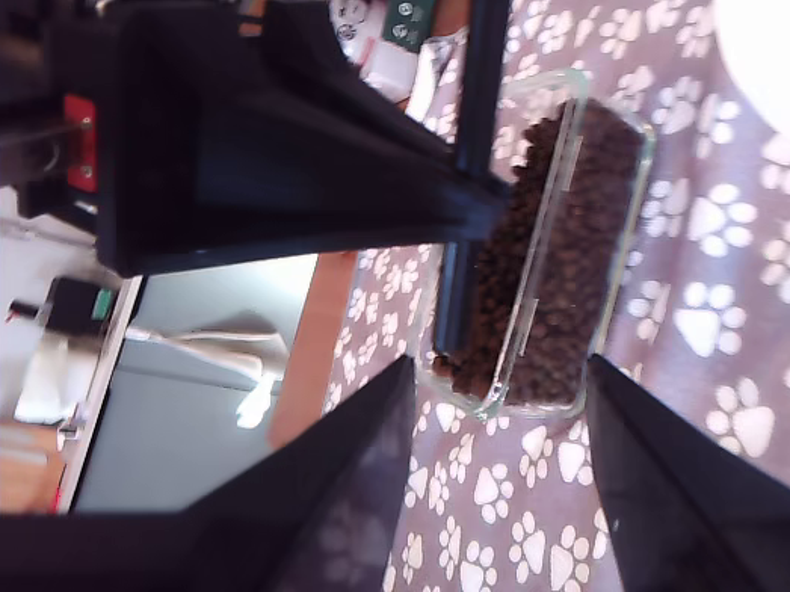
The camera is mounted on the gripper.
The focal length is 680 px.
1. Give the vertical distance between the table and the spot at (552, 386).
Approx. 28 millimetres.
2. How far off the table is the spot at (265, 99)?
Approx. 215 millimetres.
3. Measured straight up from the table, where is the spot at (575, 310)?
Approx. 27 millimetres.
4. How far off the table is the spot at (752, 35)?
Approx. 79 millimetres.
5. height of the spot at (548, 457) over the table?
Approx. 0 millimetres.
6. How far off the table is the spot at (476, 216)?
Approx. 165 millimetres.
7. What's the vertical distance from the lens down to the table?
Approx. 234 millimetres.
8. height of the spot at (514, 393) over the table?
Approx. 51 millimetres.
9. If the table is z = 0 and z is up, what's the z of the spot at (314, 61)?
Approx. 203 millimetres.
